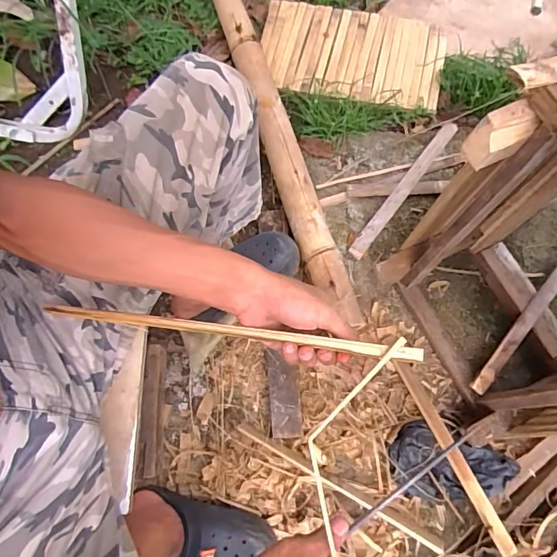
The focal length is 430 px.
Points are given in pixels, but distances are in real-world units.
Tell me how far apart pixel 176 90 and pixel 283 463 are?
2.077 ft

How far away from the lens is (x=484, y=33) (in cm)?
117.1

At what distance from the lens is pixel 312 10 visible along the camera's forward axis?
113.3cm

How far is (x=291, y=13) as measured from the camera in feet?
3.733

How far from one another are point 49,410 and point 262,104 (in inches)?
29.88

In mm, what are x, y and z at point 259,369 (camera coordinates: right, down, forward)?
(-38, 184, 862)

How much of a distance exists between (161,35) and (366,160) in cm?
59.5

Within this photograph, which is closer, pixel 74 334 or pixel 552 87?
pixel 552 87

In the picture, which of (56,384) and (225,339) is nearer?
(56,384)

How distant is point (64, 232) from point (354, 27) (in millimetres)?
1023

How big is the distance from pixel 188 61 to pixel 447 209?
445 millimetres

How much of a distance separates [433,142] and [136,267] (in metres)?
0.810

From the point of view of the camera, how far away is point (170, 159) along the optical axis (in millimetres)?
471

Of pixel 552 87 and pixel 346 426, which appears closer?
pixel 552 87

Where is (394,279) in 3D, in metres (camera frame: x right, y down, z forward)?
(0.224, 0.003, 0.824)

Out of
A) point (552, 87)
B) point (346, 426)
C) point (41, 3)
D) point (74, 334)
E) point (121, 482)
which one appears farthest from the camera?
point (41, 3)

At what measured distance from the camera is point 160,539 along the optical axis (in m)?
0.638

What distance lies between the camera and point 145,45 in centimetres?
105.8

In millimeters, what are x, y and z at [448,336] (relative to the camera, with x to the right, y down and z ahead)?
(337, 115, 849)

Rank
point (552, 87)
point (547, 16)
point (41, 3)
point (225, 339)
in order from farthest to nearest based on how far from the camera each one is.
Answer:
point (547, 16)
point (41, 3)
point (225, 339)
point (552, 87)

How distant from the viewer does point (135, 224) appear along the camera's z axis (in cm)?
40.2

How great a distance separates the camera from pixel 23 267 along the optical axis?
476mm

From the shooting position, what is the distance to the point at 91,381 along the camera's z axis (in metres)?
0.503
